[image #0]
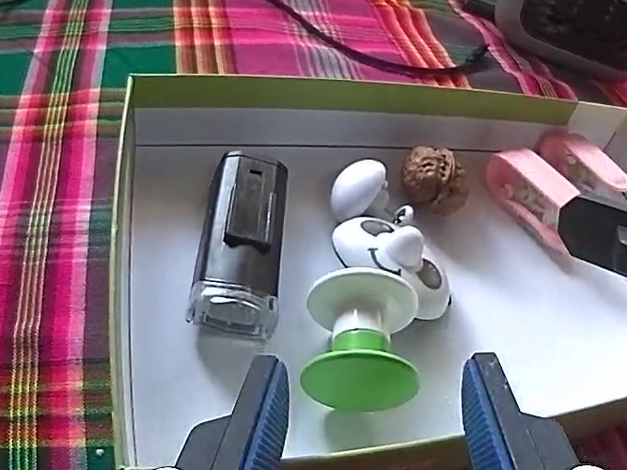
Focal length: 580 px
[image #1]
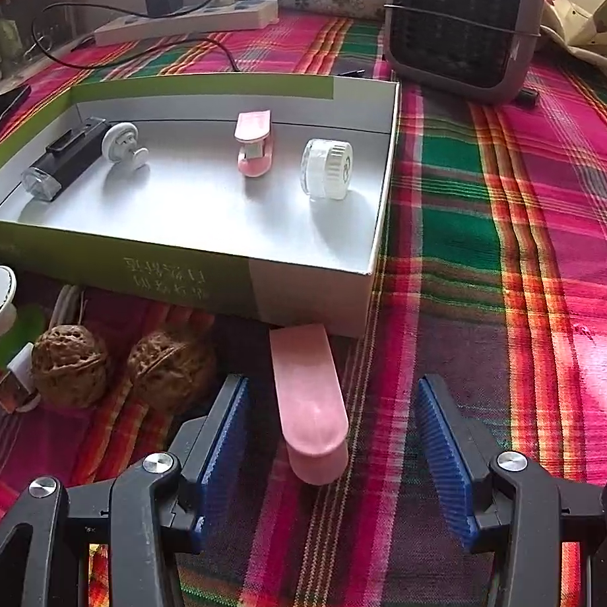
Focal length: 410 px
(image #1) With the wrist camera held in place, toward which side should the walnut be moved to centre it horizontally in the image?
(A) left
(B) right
B

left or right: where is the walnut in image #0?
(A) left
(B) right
B

